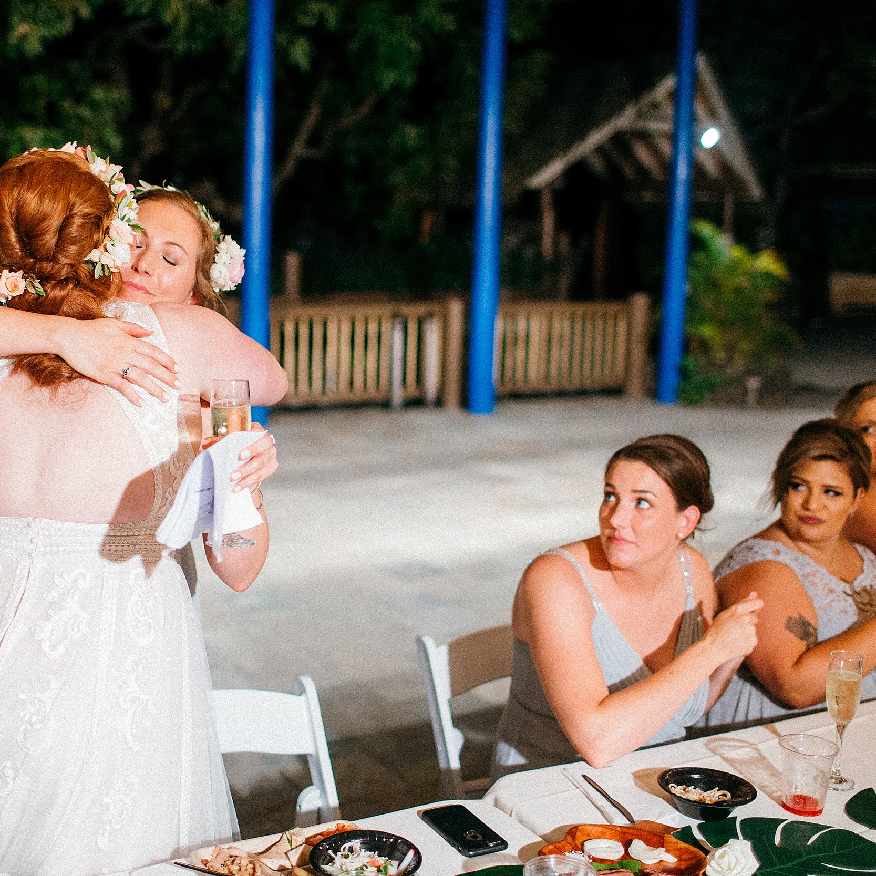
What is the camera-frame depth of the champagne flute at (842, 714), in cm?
226.6
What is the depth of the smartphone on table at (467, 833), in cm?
193.1
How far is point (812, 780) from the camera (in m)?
2.01
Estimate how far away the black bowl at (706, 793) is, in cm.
209.0
